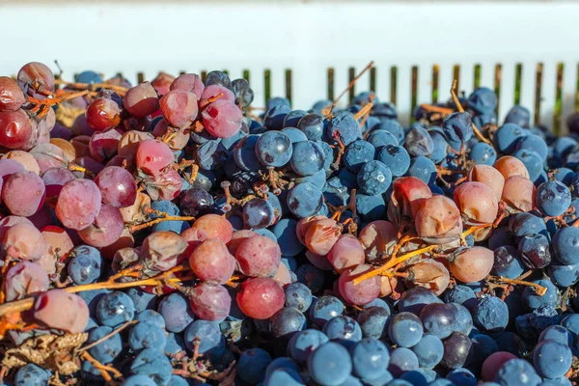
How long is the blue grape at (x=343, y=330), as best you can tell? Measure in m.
0.013 m.
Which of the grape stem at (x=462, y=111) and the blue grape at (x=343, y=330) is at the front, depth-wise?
The blue grape.
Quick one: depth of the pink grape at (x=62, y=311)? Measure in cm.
31.0 cm.
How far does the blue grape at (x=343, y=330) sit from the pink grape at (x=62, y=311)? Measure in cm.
9.3 cm.
